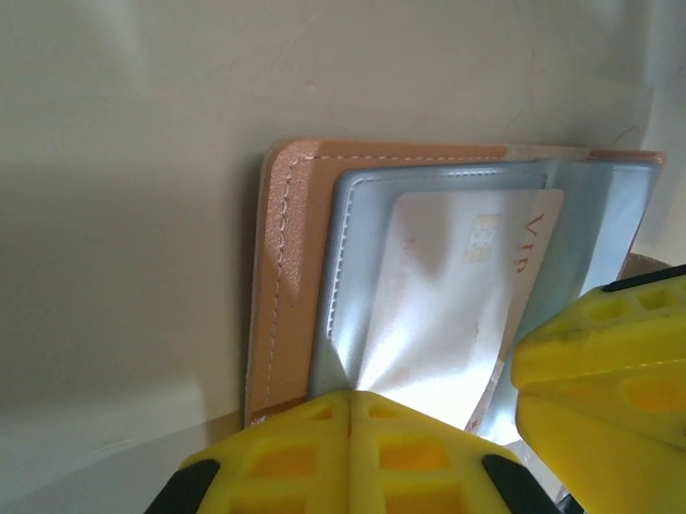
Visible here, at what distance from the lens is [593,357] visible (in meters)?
0.11

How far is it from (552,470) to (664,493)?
2.5 centimetres

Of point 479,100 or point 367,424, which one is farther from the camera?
point 479,100

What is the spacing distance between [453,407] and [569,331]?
3.8 centimetres

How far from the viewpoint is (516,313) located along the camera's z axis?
119 mm

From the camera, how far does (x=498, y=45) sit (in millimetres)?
91

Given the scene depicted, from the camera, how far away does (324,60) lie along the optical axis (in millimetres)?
69

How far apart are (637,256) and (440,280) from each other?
0.13 meters

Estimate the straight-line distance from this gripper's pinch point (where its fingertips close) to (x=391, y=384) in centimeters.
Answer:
1.2

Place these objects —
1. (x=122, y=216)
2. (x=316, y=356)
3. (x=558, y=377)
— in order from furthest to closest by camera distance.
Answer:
1. (x=558, y=377)
2. (x=316, y=356)
3. (x=122, y=216)

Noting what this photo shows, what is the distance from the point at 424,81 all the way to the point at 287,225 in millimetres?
42

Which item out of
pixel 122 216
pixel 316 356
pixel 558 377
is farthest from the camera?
pixel 558 377

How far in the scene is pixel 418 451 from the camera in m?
0.07

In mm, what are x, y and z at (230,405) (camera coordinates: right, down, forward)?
(-22, 29, 83)

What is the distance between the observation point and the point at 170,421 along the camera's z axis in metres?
0.08

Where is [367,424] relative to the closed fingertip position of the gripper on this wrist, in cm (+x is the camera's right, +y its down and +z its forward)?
(0.3, -0.5, -2.0)

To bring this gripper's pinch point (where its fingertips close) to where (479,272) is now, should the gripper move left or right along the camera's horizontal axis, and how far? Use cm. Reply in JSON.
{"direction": "right", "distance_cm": 3.1}

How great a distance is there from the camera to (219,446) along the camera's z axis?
0.07 metres

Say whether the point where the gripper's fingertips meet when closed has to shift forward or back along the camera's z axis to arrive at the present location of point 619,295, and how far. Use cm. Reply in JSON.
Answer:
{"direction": "forward", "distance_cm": 2.9}

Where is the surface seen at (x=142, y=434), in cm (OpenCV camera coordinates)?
(-3.6, 3.1, 7.4)

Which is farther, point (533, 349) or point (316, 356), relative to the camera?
point (533, 349)

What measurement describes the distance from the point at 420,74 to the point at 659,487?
92 mm

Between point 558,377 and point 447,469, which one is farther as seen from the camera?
point 558,377

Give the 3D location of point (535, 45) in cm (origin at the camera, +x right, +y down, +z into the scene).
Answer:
(4.5, -5.0, 9.8)

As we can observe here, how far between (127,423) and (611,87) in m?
0.15

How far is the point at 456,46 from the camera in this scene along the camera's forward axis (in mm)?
84

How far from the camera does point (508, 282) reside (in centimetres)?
11.0
